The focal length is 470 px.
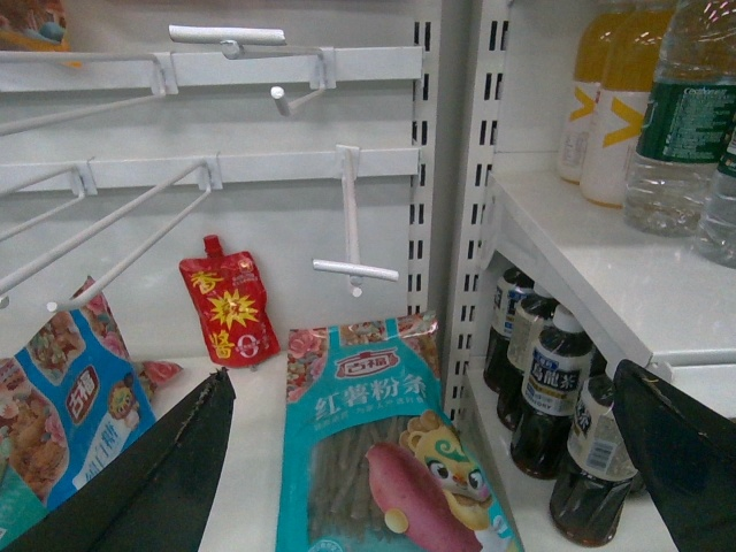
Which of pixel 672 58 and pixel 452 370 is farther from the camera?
pixel 452 370

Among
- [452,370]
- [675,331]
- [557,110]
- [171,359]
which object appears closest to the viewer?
[675,331]

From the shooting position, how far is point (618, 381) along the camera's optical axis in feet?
0.33

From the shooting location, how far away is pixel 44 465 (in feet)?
0.95

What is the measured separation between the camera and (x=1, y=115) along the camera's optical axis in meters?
0.46

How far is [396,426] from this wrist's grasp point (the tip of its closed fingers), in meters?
0.37

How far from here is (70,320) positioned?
0.33 metres

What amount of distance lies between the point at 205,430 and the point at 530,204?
41.6 cm

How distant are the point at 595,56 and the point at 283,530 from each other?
19.65 inches

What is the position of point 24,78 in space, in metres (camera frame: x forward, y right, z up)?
(0.424, -0.325, 0.193)

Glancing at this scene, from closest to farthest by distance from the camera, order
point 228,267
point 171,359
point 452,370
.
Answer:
point 228,267, point 171,359, point 452,370

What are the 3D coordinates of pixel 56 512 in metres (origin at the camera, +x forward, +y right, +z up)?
(0.063, -0.044, -0.031)

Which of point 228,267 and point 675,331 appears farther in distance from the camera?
point 228,267

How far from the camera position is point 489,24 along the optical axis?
1.526ft

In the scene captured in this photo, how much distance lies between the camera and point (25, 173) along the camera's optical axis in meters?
0.47

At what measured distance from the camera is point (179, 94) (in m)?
0.46

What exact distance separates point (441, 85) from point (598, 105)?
173 millimetres

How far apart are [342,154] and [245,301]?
8.74 inches

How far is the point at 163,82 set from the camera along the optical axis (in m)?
0.43

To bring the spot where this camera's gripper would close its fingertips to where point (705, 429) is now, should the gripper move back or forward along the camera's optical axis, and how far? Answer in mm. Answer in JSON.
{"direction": "back", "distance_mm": 24}

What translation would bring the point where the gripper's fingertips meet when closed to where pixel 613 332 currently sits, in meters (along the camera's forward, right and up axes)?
(0.178, 0.134, -0.005)

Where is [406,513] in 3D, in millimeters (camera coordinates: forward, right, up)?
(374, 23, -183)

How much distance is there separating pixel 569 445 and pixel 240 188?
42.6 cm

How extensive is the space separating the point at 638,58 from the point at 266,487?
0.50 m

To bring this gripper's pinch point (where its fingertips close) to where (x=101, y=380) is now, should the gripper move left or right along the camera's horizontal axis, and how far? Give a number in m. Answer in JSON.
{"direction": "left", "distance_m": 0.222}

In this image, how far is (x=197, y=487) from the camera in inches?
3.22

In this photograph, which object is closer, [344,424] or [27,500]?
[27,500]
